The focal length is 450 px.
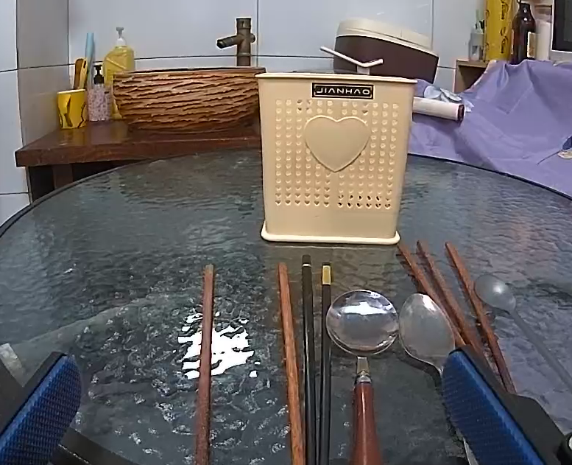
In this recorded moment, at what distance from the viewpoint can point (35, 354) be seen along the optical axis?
0.251m

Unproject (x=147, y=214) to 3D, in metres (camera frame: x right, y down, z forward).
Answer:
(-0.160, -0.020, 0.508)

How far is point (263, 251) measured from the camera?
0.415 metres

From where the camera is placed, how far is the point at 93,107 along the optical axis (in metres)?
1.158

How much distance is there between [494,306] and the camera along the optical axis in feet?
1.025

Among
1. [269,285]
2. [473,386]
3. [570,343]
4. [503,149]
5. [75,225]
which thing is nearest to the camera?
[473,386]

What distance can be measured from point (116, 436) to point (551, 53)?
1.364 metres

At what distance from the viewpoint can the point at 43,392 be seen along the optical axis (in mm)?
88

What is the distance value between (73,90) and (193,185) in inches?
31.31

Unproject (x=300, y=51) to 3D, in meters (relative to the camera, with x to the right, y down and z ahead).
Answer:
(0.051, -0.567, 1.347)

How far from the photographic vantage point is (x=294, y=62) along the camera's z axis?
1358 mm

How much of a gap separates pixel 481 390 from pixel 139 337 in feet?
0.786

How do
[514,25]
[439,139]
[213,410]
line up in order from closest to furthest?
[213,410] < [439,139] < [514,25]

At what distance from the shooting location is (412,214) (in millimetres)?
522

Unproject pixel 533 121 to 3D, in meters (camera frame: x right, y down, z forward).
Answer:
(0.619, -0.270, 0.983)

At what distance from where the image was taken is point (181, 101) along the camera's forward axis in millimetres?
933

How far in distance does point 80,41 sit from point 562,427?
146.1cm

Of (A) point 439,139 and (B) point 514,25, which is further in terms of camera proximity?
(B) point 514,25

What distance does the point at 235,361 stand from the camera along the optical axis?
0.865ft

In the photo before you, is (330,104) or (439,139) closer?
(330,104)

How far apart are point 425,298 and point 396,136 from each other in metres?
0.166

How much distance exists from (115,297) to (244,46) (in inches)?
42.44

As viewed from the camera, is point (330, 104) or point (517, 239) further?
point (517, 239)
